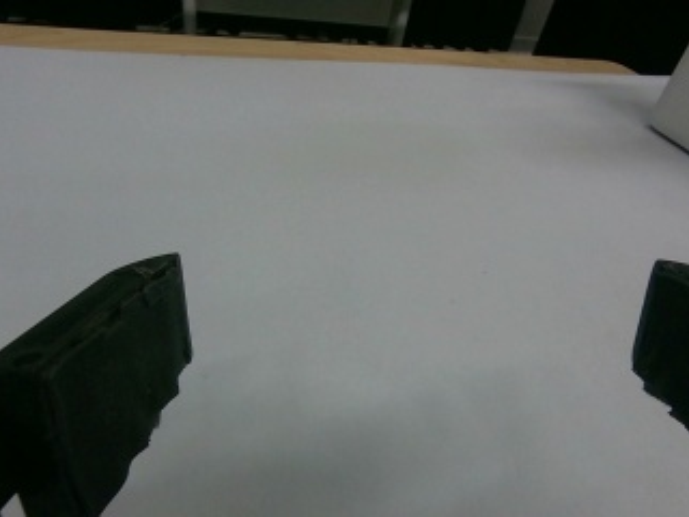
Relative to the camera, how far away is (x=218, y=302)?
0.18 metres

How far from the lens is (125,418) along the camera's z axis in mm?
72

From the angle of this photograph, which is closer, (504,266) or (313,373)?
(313,373)

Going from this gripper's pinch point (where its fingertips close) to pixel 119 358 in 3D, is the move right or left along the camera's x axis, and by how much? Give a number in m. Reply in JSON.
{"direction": "left", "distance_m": 0.049}

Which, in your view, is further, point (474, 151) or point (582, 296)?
point (474, 151)

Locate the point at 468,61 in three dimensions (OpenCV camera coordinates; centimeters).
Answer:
(14.0, -22.2, 51.9)

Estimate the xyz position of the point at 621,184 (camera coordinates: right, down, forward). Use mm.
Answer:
(197, -53, 322)

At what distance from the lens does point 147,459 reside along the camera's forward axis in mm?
137

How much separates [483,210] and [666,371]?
19.2 centimetres

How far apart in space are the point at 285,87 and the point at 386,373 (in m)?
0.24

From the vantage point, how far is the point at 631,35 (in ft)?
3.65

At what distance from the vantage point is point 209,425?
14.8 cm

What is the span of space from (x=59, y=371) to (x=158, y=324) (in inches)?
0.85

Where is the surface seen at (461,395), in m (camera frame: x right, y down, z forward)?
(0.043, 0.050, 0.170)

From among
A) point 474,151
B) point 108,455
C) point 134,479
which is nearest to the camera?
point 108,455

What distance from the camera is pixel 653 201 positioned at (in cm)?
31.1

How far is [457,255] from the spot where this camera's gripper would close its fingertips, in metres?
0.12

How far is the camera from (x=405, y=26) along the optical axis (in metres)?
1.72

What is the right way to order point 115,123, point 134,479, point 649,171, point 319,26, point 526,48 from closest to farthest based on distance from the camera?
1. point 134,479
2. point 115,123
3. point 649,171
4. point 319,26
5. point 526,48

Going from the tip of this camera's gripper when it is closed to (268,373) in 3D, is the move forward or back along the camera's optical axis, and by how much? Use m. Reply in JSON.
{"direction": "forward", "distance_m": 0.052}

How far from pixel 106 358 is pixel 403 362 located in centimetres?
12.5

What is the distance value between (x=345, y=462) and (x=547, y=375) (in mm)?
91

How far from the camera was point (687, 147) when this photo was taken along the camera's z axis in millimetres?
384

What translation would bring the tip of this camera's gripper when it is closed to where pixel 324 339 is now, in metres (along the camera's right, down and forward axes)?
(-0.023, 0.023, 0.067)

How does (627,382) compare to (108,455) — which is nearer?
(108,455)

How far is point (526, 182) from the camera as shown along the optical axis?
298mm

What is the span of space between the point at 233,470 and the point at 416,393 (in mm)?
67
